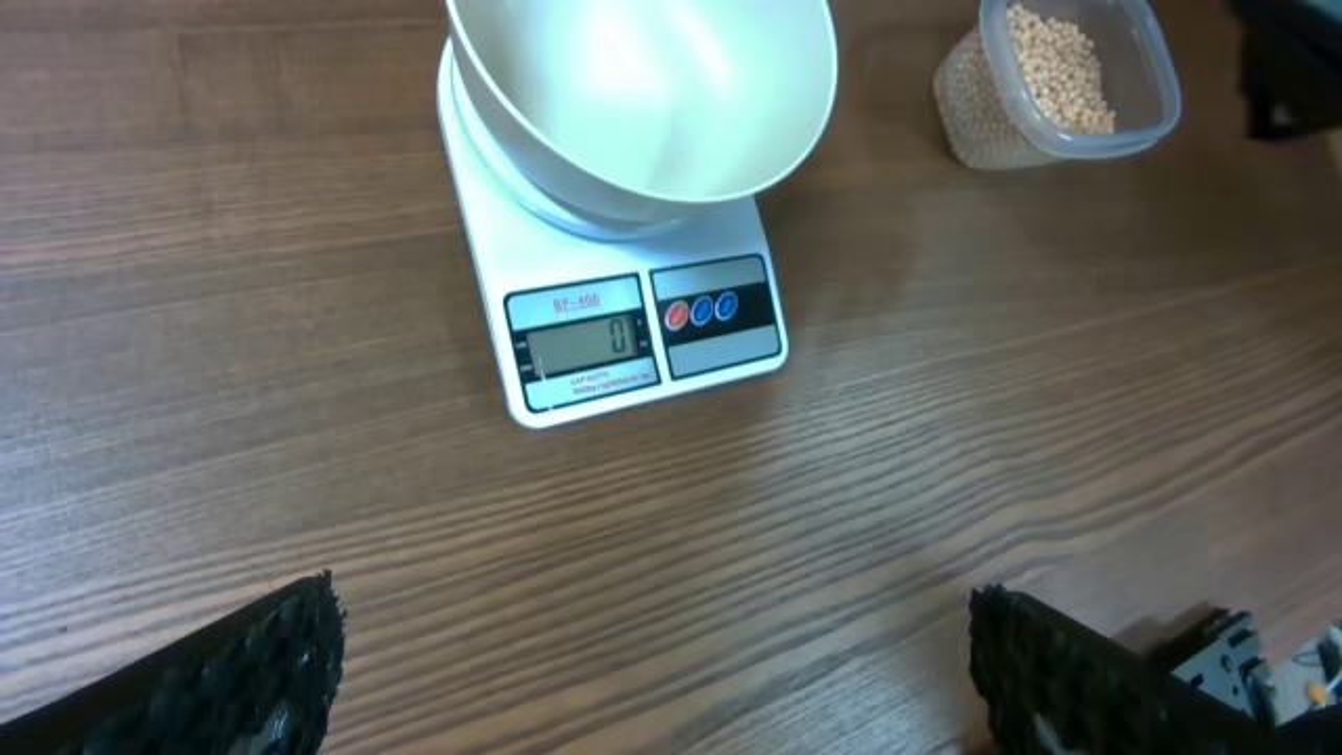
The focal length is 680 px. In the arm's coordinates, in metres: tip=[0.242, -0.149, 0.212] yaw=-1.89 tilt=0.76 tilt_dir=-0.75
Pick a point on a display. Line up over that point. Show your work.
Display: at (571, 347)
Going straight down, the gripper lands at: (482, 556)
Gap right in the image ≈ 0.031 m
Gap up in the image ≈ 0.094 m
Image right, in the arm's axes = (cos(yaw), sin(yaw)) = (cos(-1.89), sin(-1.89)) = (-0.314, -0.949)
Image up, in the arm's axes = (-sin(yaw), cos(yaw)) = (0.949, -0.314)
Move = gap right × image right + gap up × image up = 0.031 × (-0.314, -0.949) + 0.094 × (0.949, -0.314) = (0.079, -0.059) m
Target = tip + move = (0.242, -0.149) + (0.079, -0.059) = (0.321, -0.208) m
Length of the move = √(0.079² + (-0.059)²) = 0.099 m
Lined up to begin with (within 0.02 m)? 0.099 ≥ 0.02, so no
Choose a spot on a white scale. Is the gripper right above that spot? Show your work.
White scale: at (632, 311)
Going straight down, the gripper lands at: (482, 556)
Gap right in the image ≈ 0.059 m
Gap up in the image ≈ 0.113 m
Image right, in the arm's axes = (cos(yaw), sin(yaw)) = (cos(-1.89), sin(-1.89)) = (-0.314, -0.949)
Image up, in the arm's axes = (-sin(yaw), cos(yaw)) = (0.949, -0.314)
Move = gap right × image right + gap up × image up = 0.059 × (-0.314, -0.949) + 0.113 × (0.949, -0.314) = (0.089, -0.091) m
Target = tip + move = (0.242, -0.149) + (0.089, -0.091) = (0.331, -0.240) m
Length of the move = √(0.089² + (-0.091)²) = 0.127 m
Lined up (within 0.02 m)? 0.127 ≥ 0.02, so no
